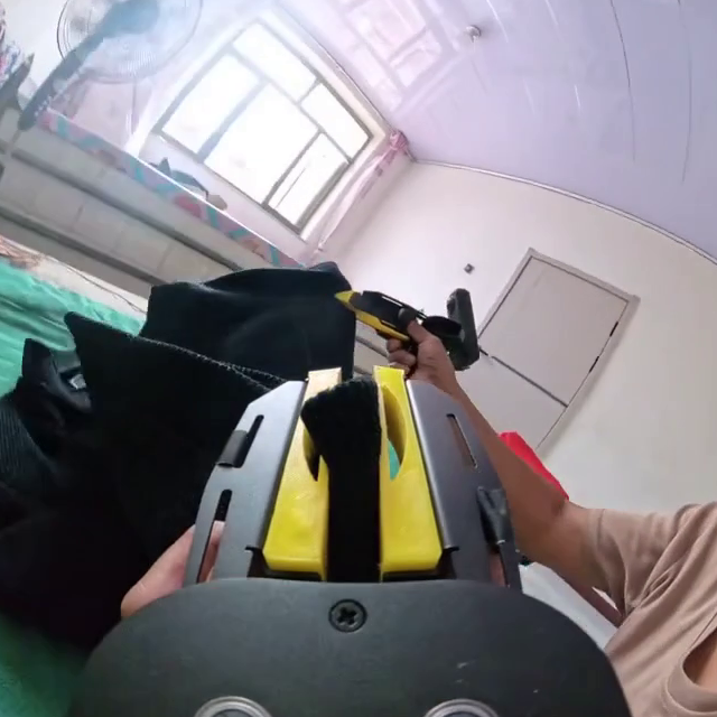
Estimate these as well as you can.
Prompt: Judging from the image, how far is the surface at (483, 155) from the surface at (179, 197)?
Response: ~3.40m

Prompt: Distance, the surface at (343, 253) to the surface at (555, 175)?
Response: ~2.70m

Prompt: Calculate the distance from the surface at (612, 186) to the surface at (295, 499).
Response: ~3.59m

